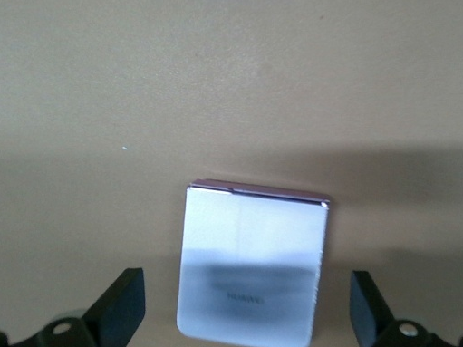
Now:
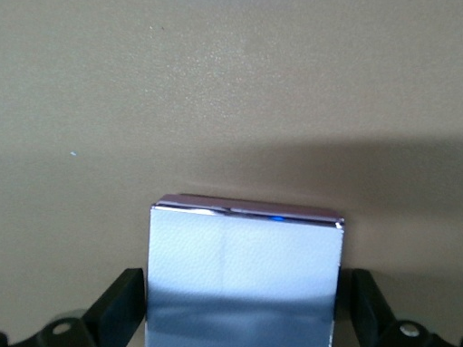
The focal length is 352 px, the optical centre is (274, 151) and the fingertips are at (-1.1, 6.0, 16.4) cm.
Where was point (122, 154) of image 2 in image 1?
[163, 149]
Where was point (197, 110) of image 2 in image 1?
[221, 117]
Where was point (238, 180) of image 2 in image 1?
[251, 170]
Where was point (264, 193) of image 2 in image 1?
[270, 180]
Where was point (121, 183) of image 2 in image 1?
[161, 171]
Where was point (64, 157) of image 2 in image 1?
[117, 150]
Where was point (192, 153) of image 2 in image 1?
[216, 149]
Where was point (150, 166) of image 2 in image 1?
[184, 158]
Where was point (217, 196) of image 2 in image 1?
[234, 181]
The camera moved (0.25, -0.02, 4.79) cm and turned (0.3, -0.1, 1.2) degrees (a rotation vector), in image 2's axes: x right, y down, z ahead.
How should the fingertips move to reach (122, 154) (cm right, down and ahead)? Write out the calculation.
In image 1: (163, 149)
Lens distortion: small
With the camera's turn undone = (163, 149) rotated by (-0.3, 0.1, -1.2) degrees = (164, 153)
Shift in x = 164 - 122 = 42 px
Pixels from centre = 164 - 274 = -110 px
Depth = (focal length * move right - pixels from centre * move ahead) / shift = (352 * 0.25 - (-110) * 4.79) / 42 = (88 - (-526.9)) / 42 = 614.9 / 42 = 14.6 cm
Right of the camera = (x - centre x) * depth / focal length = (122 - 274) * 14.6 / 352 = -6.3 cm
Down from the camera = (y - centre y) * depth / focal length = (154 - 151) * 14.6 / 352 = 0.1 cm
Offset = (right, down, depth) - fingertips = (-6.3, 0.1, 14.6) - (-1.1, 6.0, 16.4) = (-5.2, -5.9, -1.8) cm
Between the fingers? no
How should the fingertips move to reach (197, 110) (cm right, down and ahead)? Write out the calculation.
In image 1: (221, 117)
Lens distortion: small
With the camera's turn undone = (221, 117) rotated by (-0.3, 0.1, -1.2) degrees = (221, 120)
Shift in x = 221 - 197 = 24 px
Pixels from centre = 221 - 274 = -53 px
Depth = (focal length * move right - pixels from centre * move ahead) / shift = (352 * 0.25 - (-53) * 4.79) / 24 = (88 - (-253.87)) / 24 = 341.87 / 24 = 14.2 cm
Right of the camera = (x - centre x) * depth / focal length = (197 - 274) * 14.2 / 352 = -3.1 cm
Down from the camera = (y - centre y) * depth / focal length = (110 - 151) * 14.2 / 352 = -1.7 cm
Offset = (right, down, depth) - fingertips = (-3.1, -1.7, 14.2) - (-1.1, 6.0, 16.4) = (-2.0, -7.7, -2.2) cm
Between the fingers? no
